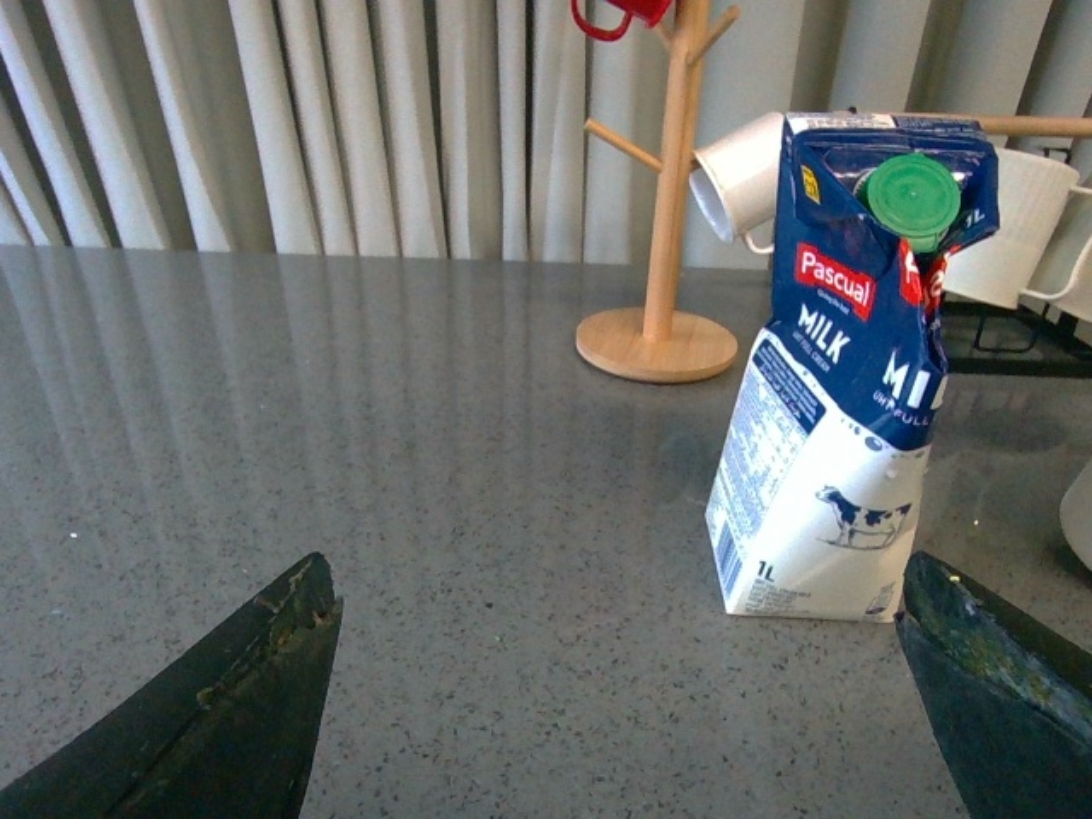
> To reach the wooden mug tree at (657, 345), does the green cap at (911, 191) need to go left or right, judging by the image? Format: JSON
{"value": "left"}
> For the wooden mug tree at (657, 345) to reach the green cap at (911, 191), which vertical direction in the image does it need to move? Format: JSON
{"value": "up"}
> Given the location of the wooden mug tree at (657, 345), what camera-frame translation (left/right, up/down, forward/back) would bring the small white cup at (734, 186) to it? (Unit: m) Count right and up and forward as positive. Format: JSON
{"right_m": -0.039, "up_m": -0.098, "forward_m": 0.074}
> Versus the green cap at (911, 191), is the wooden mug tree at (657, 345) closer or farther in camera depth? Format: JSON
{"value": "farther"}
